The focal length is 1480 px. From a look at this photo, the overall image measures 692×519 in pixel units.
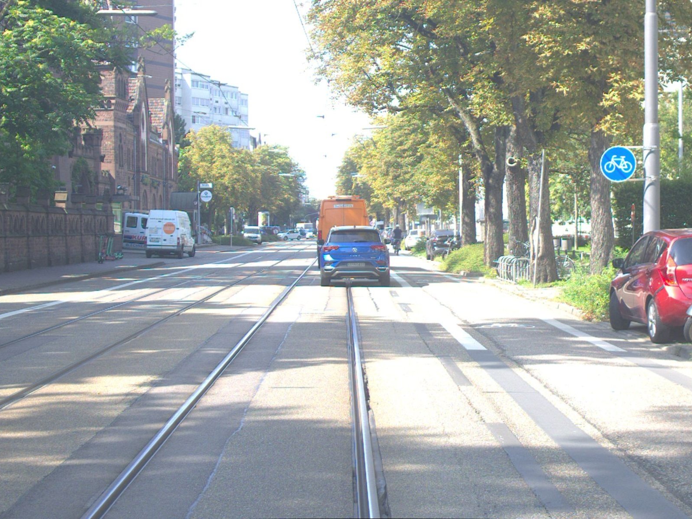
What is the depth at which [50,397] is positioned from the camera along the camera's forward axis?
12945 mm

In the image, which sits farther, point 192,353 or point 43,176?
point 43,176

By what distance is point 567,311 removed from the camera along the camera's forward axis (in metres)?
26.3

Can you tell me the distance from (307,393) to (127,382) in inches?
78.5

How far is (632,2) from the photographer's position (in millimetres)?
26132

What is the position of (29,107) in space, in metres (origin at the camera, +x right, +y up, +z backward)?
(-10.06, 4.82, -47.23)

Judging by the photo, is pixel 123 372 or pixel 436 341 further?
pixel 436 341

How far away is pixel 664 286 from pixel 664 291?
0.18m

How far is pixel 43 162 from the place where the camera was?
2320 inches

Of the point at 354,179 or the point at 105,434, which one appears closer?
the point at 105,434

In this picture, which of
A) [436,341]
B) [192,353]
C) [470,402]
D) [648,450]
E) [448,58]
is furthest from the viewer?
[448,58]

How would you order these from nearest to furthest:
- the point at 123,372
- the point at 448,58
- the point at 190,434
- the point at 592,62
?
the point at 190,434 → the point at 123,372 → the point at 592,62 → the point at 448,58

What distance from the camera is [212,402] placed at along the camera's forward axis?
41.6 feet

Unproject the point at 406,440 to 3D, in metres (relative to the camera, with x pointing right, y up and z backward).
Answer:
(0.42, -1.26, -10.34)

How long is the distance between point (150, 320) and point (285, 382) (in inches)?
367

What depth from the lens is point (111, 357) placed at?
16.7 metres

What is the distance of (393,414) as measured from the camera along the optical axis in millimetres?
11834

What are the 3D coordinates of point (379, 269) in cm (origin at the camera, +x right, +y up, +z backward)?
(82, -24, -3669)

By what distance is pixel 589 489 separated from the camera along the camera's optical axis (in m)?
8.61

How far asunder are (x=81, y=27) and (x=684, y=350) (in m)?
32.7

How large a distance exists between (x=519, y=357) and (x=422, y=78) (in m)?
42.1

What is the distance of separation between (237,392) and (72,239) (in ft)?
147

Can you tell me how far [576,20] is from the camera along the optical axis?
2713 cm
